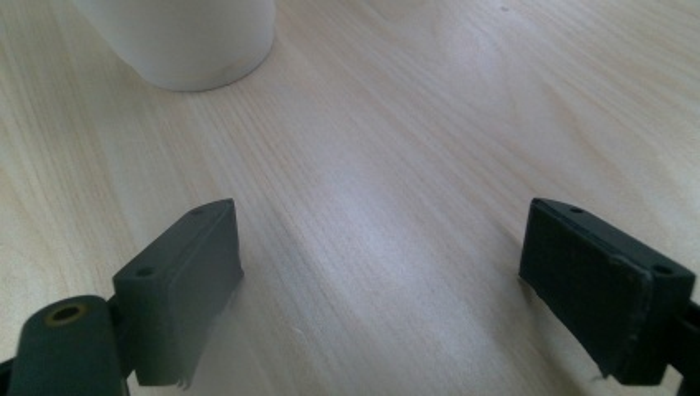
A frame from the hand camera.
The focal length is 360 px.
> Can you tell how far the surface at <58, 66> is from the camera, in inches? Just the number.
5.8
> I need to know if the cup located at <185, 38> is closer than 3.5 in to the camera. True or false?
False
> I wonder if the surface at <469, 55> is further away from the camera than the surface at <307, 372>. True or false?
True
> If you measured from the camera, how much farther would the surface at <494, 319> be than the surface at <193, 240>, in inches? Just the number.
1.2
